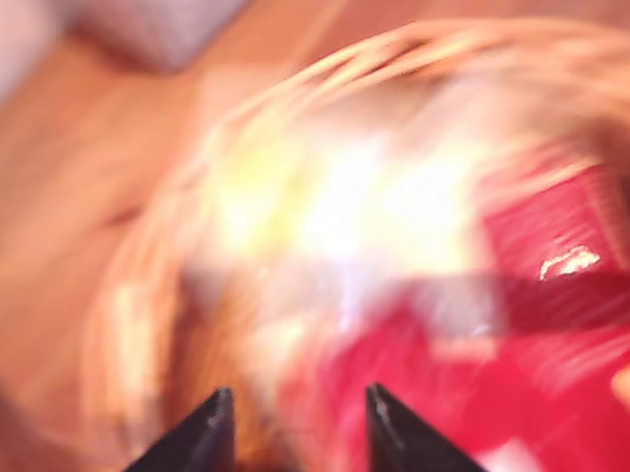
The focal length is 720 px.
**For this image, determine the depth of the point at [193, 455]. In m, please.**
0.102

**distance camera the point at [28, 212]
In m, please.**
0.401

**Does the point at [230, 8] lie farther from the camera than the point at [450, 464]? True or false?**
true

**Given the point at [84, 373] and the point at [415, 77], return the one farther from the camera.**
point at [84, 373]

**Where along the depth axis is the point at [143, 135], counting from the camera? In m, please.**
0.404

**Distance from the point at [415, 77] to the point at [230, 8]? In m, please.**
0.234

